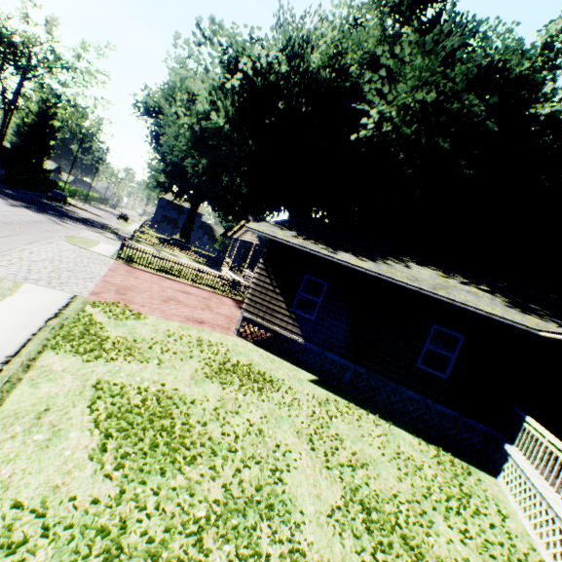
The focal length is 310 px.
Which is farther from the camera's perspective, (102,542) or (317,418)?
(317,418)

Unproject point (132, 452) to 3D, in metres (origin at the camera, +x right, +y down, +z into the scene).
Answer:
(-2.28, 2.64, 4.82)

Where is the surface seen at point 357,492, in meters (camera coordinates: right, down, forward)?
(1.48, 4.06, 6.02)

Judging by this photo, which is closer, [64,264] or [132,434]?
[132,434]

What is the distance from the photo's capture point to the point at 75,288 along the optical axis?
11327mm

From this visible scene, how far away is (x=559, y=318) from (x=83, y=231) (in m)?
31.6

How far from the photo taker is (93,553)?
3.31 m

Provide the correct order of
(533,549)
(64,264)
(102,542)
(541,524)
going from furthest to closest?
1. (64,264)
2. (541,524)
3. (533,549)
4. (102,542)

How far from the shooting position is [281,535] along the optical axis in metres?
4.45

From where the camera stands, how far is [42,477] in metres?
3.90

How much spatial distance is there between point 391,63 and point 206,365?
13.6 m

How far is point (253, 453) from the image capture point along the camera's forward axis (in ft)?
19.4

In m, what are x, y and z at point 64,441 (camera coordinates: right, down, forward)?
(-3.16, 2.35, 4.56)

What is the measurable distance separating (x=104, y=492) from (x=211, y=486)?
151 centimetres

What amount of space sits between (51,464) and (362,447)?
21.7ft

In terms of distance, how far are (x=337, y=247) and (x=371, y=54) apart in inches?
499

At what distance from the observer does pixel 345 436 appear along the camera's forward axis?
8.14 metres

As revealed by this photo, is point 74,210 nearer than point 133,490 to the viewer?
No

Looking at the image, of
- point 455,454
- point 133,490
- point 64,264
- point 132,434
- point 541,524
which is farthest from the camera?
point 64,264

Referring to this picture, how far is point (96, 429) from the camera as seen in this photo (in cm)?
505

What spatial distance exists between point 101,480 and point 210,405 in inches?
120

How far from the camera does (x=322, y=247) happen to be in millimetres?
11813

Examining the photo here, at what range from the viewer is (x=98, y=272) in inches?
593
